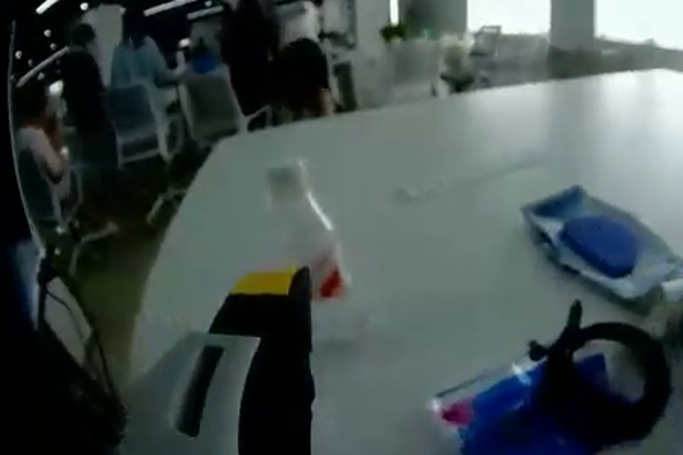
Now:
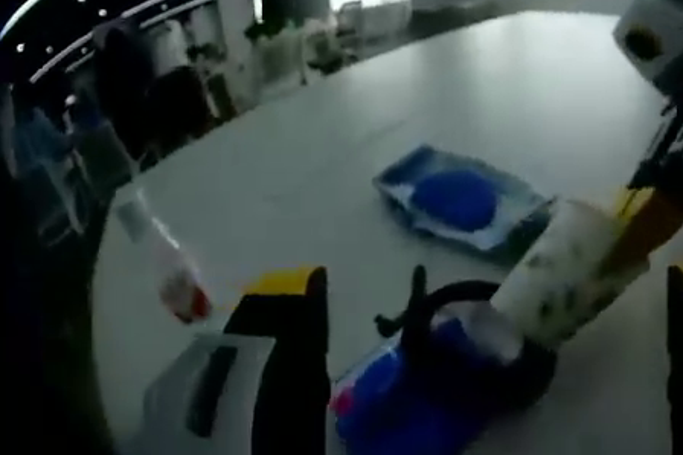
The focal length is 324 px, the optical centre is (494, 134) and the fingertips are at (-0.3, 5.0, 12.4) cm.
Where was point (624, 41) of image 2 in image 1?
out of view
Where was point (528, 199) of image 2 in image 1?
[666, 258]
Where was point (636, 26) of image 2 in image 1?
out of view
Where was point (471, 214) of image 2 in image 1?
[617, 262]
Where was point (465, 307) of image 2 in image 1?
[610, 346]
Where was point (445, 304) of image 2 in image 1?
[592, 340]
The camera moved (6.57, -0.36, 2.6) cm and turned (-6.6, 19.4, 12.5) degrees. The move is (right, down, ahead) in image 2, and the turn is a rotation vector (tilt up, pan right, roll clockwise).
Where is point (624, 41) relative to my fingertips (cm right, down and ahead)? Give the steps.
Same point in image 1: out of view, so can't triangulate
Depth ≈ 19.9 cm
Right of the camera ≈ 8.7 cm
Down from the camera ≈ -6.2 cm
From the fingertips = (right, down, depth) - fingertips = (8.7, -6.2, 19.9) - (-0.3, 5.0, 12.4) = (9.0, -11.2, 7.5) cm
Between the fingers? no
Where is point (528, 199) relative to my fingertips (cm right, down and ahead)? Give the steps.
Same point in image 1: (666, 258)
Lens distortion: too large to triangulate
Depth ≈ 35.6 cm
Right of the camera = (x - centre x) · depth / focal length = (528 - 494) · 35.6 / 324 = 3.7 cm
Down from the camera = (y - centre y) · depth / focal length = (199 - 134) · 35.6 / 324 = 7.1 cm
From the fingertips = (right, down, depth) - fingertips = (3.7, 7.1, 35.6) - (-0.3, 5.0, 12.4) = (4.0, 2.1, 23.2) cm
Between the fingers? no
